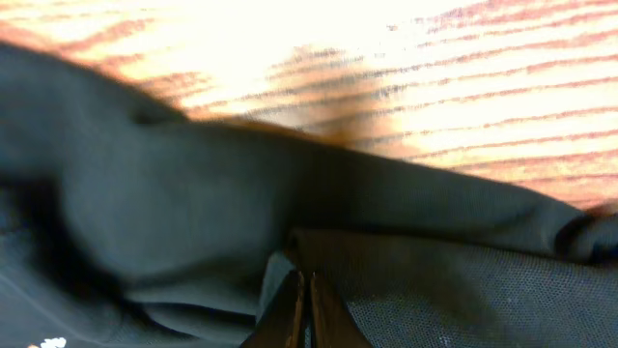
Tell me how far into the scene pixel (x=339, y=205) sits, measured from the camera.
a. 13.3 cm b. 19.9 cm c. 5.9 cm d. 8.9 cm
a.

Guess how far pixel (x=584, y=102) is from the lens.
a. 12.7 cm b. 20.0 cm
a.

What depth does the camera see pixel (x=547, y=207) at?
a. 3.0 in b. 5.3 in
b.

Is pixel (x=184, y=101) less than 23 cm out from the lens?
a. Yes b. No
a.

